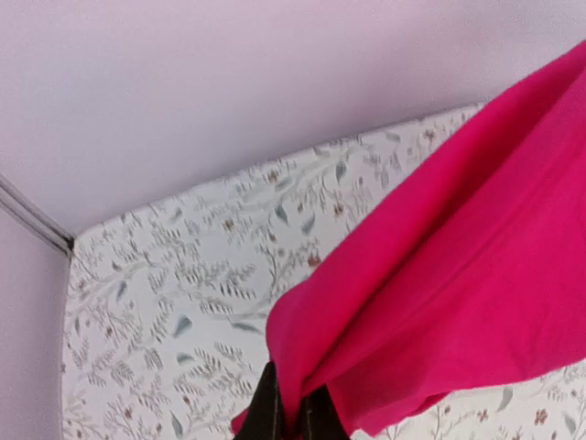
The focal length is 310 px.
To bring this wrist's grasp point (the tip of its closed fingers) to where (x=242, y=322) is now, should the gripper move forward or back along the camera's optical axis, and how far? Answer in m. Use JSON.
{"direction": "forward", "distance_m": 0.233}

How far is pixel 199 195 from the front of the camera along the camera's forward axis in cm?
44.6

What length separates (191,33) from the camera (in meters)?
0.291

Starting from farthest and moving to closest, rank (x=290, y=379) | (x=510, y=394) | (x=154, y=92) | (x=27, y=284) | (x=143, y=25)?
(x=27, y=284), (x=154, y=92), (x=143, y=25), (x=510, y=394), (x=290, y=379)

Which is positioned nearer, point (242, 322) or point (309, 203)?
point (242, 322)

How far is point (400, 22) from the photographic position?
1.069 ft

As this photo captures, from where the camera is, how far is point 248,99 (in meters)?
0.378

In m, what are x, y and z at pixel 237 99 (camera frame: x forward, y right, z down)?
(0.375, -0.067, -0.148)

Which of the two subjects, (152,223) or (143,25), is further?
(152,223)

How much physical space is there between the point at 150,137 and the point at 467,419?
1.615 ft

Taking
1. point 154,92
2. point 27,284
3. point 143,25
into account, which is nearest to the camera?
point 143,25

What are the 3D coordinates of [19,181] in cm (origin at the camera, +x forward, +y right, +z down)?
(36.3, -42.7, -5.3)

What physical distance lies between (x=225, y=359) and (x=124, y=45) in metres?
0.362

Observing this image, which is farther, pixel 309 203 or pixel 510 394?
pixel 309 203

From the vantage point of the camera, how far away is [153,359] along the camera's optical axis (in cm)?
31.9

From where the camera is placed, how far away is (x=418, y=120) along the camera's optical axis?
0.442 meters

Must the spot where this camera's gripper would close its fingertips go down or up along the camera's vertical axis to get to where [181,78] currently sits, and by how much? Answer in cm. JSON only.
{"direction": "up", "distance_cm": 21.5}

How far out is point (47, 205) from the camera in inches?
16.44

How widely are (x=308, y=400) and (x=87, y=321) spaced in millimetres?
429

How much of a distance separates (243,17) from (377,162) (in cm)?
25.3

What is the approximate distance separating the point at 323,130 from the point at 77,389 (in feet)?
1.675

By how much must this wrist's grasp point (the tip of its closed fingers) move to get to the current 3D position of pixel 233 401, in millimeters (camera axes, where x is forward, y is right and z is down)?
(185, -58, 138)

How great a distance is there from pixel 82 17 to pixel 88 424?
1.574ft

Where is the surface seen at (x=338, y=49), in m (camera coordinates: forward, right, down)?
(0.347, 0.059, -0.205)

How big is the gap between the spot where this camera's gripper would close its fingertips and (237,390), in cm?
23.6

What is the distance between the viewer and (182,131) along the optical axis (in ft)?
1.284

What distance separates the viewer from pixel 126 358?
32.4cm
